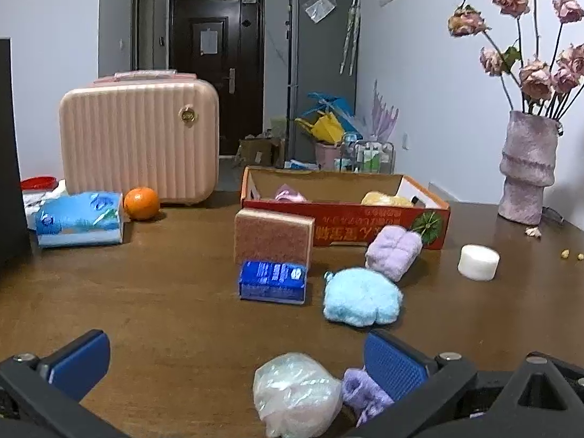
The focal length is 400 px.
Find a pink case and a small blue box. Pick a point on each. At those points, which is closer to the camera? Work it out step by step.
Pink case: at (139, 140), depth ≈ 70.1 cm
Small blue box: at (273, 281), depth ≈ 43.8 cm
Depths: 43.8 < 70.1
Closer: small blue box
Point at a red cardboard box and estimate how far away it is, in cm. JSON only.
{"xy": [347, 209], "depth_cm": 56.2}
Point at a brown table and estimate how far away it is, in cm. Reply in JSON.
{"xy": [160, 284], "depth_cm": 48.0}
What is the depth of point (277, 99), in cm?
477.3
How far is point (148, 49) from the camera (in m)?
3.853
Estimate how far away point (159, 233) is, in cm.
63.7
